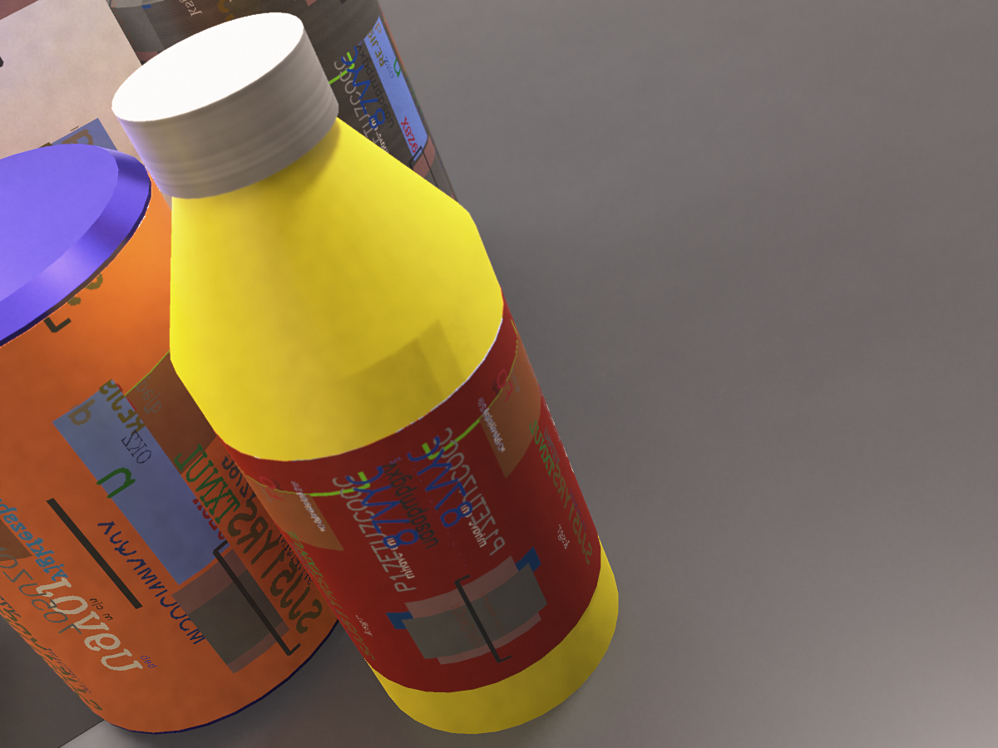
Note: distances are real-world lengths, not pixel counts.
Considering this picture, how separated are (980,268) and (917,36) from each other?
0.126 metres

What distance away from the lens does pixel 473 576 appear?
0.199 m

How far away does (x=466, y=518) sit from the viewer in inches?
7.55

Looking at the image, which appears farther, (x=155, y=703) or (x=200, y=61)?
(x=155, y=703)

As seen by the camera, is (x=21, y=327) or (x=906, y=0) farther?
(x=906, y=0)

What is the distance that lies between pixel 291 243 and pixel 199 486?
0.234 ft

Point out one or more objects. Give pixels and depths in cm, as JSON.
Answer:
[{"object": "can", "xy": [126, 468], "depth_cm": 20.5}]

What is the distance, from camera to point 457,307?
17.6 centimetres

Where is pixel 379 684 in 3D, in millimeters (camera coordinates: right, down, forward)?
(-26, 67, 244)

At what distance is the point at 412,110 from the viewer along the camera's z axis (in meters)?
0.318

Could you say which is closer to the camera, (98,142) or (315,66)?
(315,66)

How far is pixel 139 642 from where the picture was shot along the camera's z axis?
226 mm

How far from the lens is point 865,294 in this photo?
28.8cm

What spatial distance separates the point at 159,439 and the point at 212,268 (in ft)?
0.170

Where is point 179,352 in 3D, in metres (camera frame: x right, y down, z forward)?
(-0.051, -0.003, 0.181)

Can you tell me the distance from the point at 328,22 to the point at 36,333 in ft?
0.433

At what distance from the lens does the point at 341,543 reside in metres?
0.192

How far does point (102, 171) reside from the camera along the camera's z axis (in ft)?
0.698
